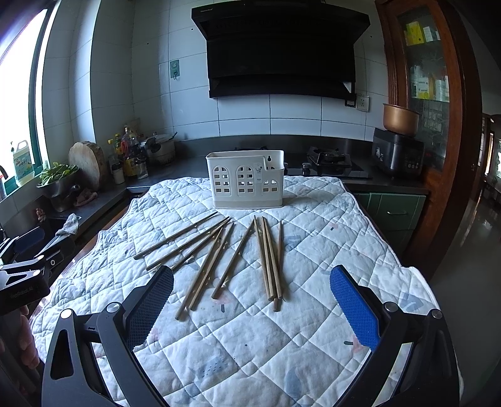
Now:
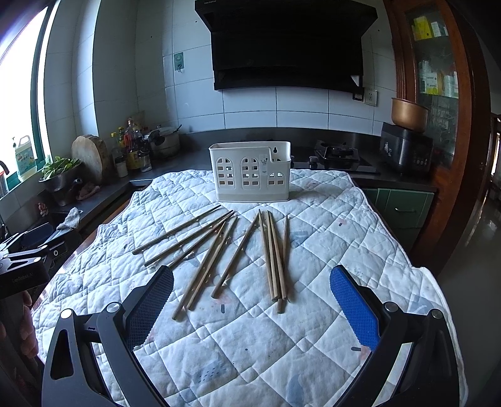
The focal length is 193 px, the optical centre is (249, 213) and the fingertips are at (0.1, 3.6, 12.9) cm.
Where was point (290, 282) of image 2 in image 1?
[285, 283]
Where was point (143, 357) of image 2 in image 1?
[148, 356]
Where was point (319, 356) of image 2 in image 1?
[314, 350]
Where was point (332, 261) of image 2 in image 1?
[324, 263]
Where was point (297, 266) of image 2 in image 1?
[291, 268]
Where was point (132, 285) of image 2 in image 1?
[134, 287]
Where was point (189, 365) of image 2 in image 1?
[193, 361]
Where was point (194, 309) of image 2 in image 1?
[195, 309]
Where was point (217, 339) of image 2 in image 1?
[218, 336]
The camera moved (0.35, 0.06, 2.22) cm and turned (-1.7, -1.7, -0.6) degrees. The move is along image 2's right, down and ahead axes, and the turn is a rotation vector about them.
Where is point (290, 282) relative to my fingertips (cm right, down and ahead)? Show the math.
Match in image 1: (285, 283)
Lens distortion: small
With the camera's turn undone = (285, 283) rotated by (1.7, 1.7, 0.6) degrees = (290, 277)
Parallax in y = 277 - 282 = -5 px, too small to triangulate
Depth by eye: about 27.5 cm
Right of the camera: about 6.2 cm
Down from the camera: about 10.6 cm
From the fingertips = (right, down, depth) - fingertips = (6.2, 10.6, 27.5) - (0.1, 3.6, 12.9) = (6.1, 7.0, 14.6) cm
Between the fingers? no
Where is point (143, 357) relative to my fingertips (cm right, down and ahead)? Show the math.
Match in image 1: (148, 356)
Lens distortion: too large to triangulate
Depth by eye: about 16.5 cm
Right of the camera: about -13.4 cm
Down from the camera: about 18.3 cm
From the fingertips = (right, down, depth) - fingertips = (-13.4, 18.3, 16.5) - (0.1, 3.6, 12.9) = (-13.5, 14.7, 3.6) cm
Between the fingers? no
